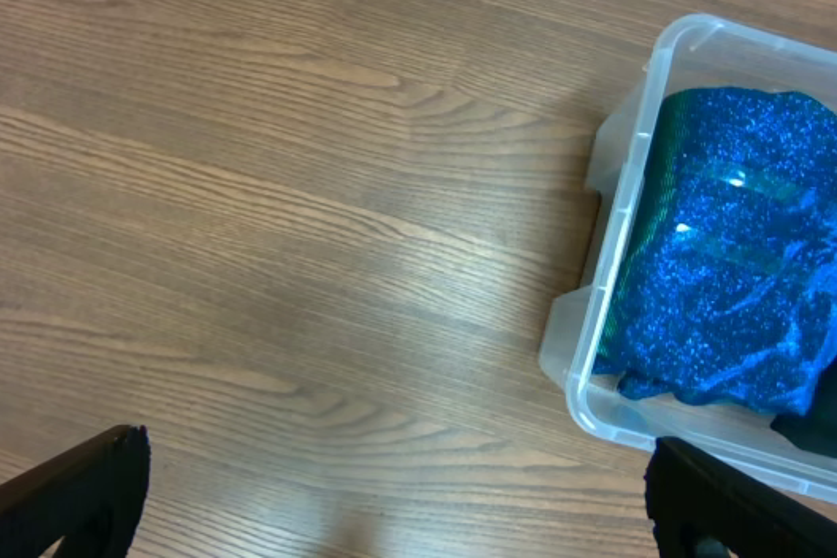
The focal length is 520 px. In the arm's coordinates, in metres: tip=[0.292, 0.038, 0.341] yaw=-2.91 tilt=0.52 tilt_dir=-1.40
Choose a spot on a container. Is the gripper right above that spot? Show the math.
Container: at (712, 53)
Spot straight below the gripper: (379, 340)
Offset right in the image ≈ 0.218 m
Offset up in the image ≈ 0.199 m
Image right, in the arm's axes = (cos(yaw), sin(yaw)) = (cos(-2.91), sin(-2.91)) = (-0.973, -0.230)
Image up, in the arm's axes = (-sin(yaw), cos(yaw)) = (0.230, -0.973)
Move = offset right × image right + offset up × image up = 0.218 × (-0.973, -0.230) + 0.199 × (0.230, -0.973) = (-0.166, -0.244) m
New position = tip + move = (0.292, 0.038) + (-0.166, -0.244) = (0.126, -0.206) m
Length of the move = √((-0.166)² + (-0.244)²) = 0.295 m
Lined up (within 0.02 m)? 0.295 ≥ 0.02, so no
